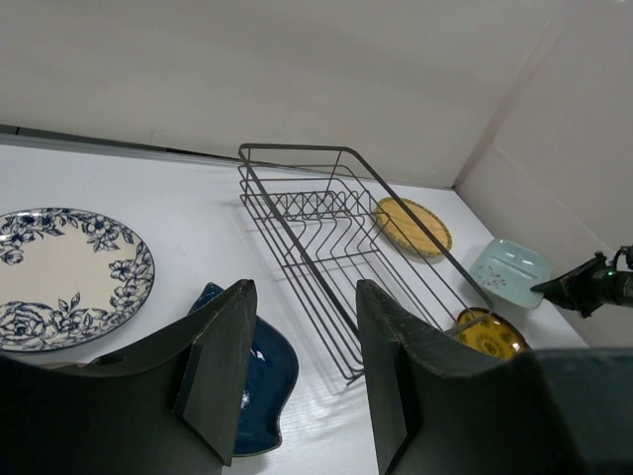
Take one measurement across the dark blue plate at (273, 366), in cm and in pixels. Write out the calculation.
Actual size ≈ 14.1 cm
Opposite edges: (258, 453), (279, 332)
Apparent size = √((279 - 258)² + (453 - 332)²) = 123 px
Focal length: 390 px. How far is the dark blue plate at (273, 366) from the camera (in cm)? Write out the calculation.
Depth = focal length · actual size / apparent size = 390 · 14.1 / 123 = 44.7 cm
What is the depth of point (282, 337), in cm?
47.8
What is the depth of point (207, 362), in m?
0.087
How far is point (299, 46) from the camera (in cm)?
68.1
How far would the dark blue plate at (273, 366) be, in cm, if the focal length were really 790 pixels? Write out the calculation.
Depth = focal length · actual size / apparent size = 790 · 14.1 / 123 = 90.6 cm
